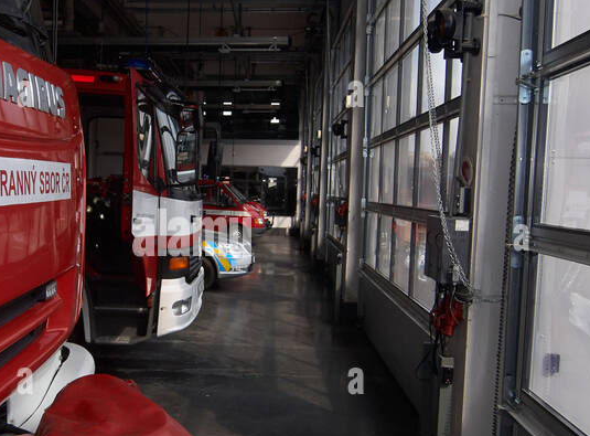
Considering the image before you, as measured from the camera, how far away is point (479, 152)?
3.43 meters

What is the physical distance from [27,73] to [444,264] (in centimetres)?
242

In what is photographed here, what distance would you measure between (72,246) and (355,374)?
13.4ft

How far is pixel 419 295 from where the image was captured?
5669mm

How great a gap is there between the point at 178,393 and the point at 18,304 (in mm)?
3568

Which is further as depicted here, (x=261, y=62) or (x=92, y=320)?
(x=261, y=62)

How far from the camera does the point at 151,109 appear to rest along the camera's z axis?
614 centimetres

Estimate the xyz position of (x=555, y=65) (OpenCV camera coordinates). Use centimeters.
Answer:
(102, -59, 316)

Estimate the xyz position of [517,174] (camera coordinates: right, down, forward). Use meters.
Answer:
(0.94, -0.17, 3.32)

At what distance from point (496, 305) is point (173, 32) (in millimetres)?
15197

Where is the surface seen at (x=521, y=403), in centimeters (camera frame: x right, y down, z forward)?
(98, 83, 329)

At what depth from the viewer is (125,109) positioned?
570 centimetres

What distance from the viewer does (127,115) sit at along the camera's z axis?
18.5 feet

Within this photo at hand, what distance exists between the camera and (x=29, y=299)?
2.09m

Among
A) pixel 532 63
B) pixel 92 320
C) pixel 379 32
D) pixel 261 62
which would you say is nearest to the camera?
pixel 532 63

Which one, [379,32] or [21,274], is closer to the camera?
[21,274]

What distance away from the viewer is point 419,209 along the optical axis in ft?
18.4

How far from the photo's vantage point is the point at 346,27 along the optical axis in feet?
37.6

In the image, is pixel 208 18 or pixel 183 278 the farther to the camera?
pixel 208 18

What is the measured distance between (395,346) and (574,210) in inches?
134

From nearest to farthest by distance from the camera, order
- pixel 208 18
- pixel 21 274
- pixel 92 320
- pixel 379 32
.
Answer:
pixel 21 274
pixel 92 320
pixel 379 32
pixel 208 18

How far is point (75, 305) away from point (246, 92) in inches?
888

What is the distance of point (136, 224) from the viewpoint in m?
5.55
